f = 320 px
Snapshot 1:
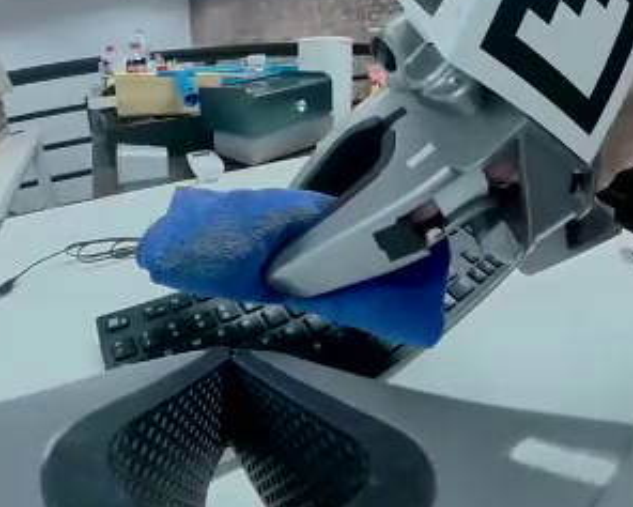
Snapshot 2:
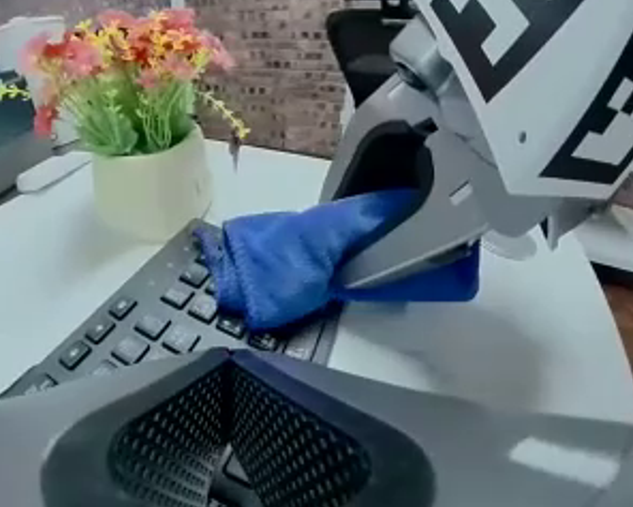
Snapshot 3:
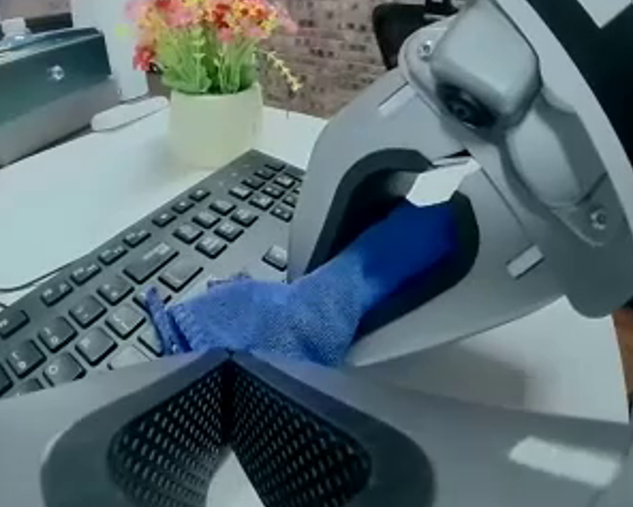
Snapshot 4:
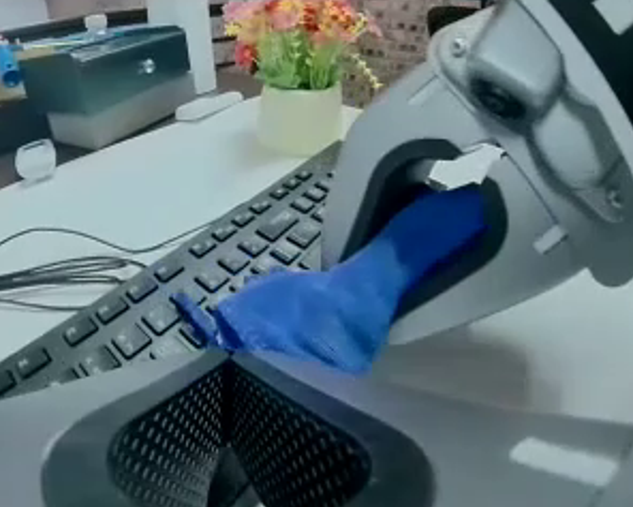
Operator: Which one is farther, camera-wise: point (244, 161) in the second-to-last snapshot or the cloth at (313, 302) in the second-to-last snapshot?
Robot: Point (244, 161) in the second-to-last snapshot.
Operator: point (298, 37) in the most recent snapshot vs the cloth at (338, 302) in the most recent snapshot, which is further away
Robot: Point (298, 37) in the most recent snapshot.
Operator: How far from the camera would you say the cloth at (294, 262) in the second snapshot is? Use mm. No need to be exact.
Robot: 173 millimetres.
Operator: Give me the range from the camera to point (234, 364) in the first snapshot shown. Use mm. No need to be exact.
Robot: 107 millimetres.
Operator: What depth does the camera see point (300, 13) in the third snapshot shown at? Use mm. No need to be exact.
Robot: 1748 millimetres.
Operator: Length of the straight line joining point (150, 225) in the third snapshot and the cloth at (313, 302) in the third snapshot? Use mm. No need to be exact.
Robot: 129 millimetres.
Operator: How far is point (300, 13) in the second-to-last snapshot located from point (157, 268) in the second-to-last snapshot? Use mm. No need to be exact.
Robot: 2200 millimetres.
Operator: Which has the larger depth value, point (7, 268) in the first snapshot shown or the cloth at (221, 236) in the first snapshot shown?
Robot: Point (7, 268) in the first snapshot shown.
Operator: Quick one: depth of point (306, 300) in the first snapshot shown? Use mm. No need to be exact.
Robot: 158 millimetres.
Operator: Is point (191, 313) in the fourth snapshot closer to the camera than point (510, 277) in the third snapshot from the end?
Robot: Yes.
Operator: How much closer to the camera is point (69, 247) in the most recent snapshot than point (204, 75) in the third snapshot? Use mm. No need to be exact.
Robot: 63 millimetres.
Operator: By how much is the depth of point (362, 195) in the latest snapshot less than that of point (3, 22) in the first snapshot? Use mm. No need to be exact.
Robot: 2262 millimetres.
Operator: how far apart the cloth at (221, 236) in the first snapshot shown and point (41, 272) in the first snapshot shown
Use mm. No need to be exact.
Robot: 266 millimetres.
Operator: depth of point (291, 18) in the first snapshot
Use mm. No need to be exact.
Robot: 3028 millimetres.
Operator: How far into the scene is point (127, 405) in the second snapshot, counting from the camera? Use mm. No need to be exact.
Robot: 62 millimetres.
